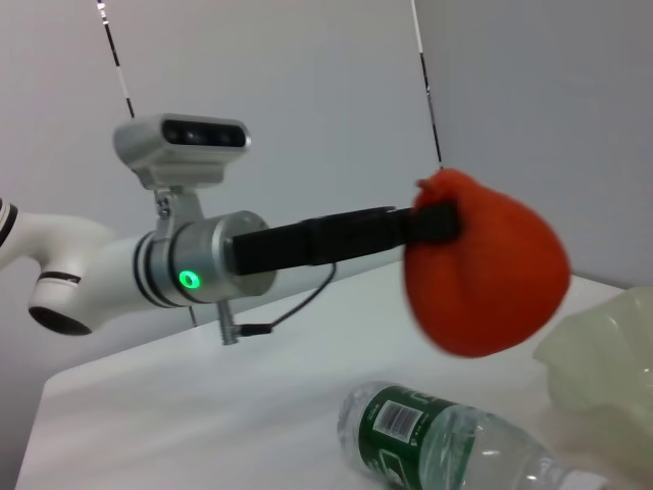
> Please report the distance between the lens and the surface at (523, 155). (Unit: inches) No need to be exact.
29 inches
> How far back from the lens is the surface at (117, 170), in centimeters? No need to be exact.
79 centimeters
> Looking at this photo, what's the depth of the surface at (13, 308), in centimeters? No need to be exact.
77 centimeters
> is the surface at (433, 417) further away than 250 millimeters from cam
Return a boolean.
true
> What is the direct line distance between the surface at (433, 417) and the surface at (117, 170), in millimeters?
572 millimeters
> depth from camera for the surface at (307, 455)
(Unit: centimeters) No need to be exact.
47 centimeters
